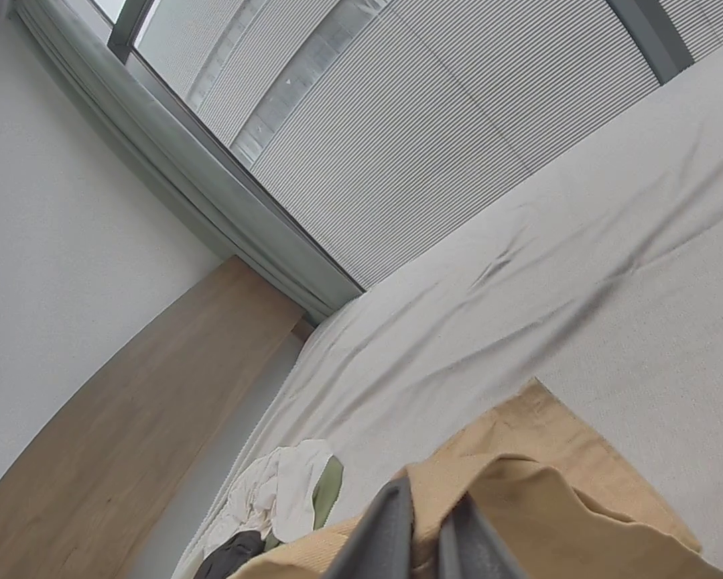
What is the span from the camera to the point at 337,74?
1071 millimetres

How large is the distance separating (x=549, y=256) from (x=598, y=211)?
115 mm

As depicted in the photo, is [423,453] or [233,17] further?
[233,17]

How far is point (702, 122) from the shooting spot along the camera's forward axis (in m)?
0.375

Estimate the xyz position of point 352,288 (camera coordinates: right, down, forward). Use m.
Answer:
(-0.035, -0.005, 1.370)

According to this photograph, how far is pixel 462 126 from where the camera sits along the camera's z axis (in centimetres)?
100.4

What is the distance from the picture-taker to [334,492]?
1.559 ft

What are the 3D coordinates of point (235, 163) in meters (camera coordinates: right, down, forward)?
(-0.521, -0.506, 1.356)

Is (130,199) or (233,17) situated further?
(130,199)

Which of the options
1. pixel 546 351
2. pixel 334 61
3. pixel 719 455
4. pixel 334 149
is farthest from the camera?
pixel 334 149

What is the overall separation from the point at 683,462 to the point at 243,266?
1.479 meters

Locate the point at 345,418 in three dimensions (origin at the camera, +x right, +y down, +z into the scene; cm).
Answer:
(-3.4, 23.7, 62.3)

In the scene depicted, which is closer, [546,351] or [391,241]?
[546,351]

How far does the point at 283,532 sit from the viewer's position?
1.497ft

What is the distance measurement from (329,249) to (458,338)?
3.162 feet

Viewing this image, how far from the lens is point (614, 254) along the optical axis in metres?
0.360

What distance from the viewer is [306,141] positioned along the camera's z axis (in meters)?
1.233

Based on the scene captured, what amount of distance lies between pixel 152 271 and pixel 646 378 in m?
1.462

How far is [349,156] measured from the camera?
3.930ft

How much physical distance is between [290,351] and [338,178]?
70.0 centimetres

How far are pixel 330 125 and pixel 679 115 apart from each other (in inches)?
40.95

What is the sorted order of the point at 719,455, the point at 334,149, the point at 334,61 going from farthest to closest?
1. the point at 334,149
2. the point at 334,61
3. the point at 719,455

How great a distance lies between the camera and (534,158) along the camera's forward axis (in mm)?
954
